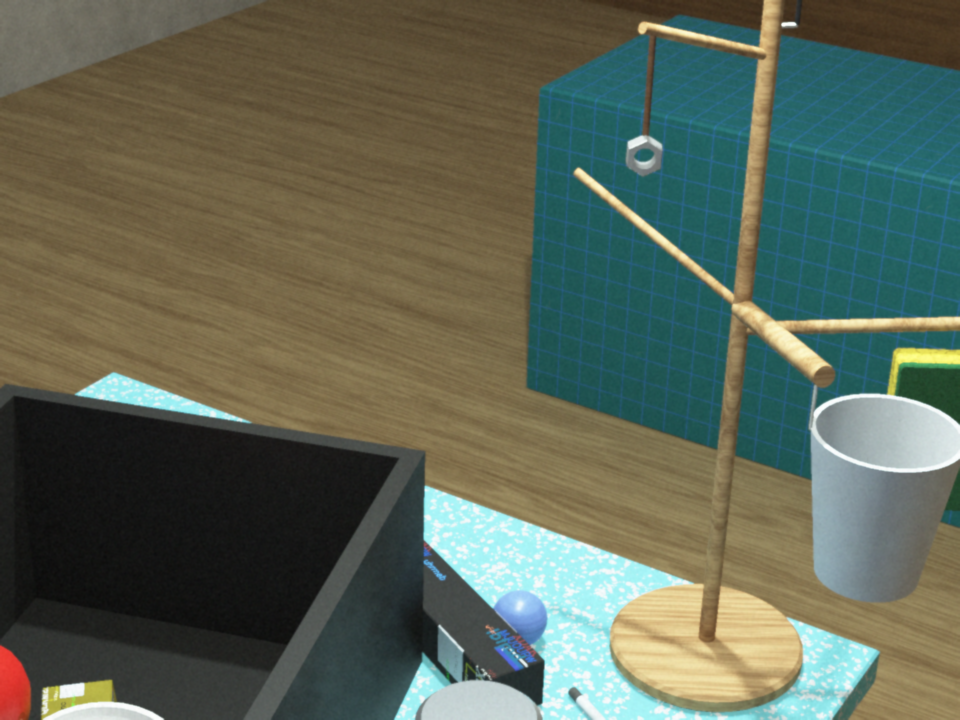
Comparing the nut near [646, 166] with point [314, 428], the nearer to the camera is the nut near [646, 166].
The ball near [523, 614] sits 4 feet from the camera.
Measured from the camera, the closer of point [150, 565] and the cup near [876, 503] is the cup near [876, 503].
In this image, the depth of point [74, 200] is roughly 12 feet.
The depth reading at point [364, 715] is 4 feet.
